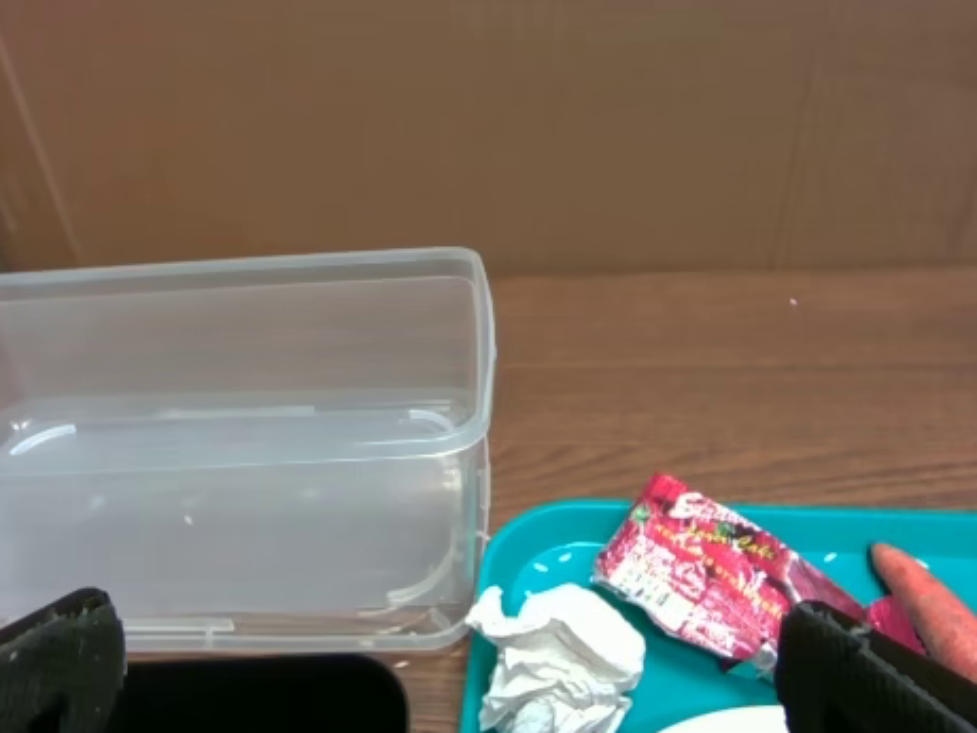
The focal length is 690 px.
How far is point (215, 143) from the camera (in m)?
0.601
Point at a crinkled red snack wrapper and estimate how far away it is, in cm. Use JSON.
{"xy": [693, 561], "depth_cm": 29.2}
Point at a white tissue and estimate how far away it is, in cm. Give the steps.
Position in the image: (570, 646)
Endpoints: (493, 674), (640, 674)
Apparent span = 640 - 493 = 147 px
Real span ≈ 5.1 cm
Distance = focal length · real span / apparent span = 690 · 5.1 / 147 = 23.9 cm
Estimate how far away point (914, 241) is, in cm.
57.1
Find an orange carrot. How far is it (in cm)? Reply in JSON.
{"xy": [963, 644], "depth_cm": 24.8}
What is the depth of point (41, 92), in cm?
60.2
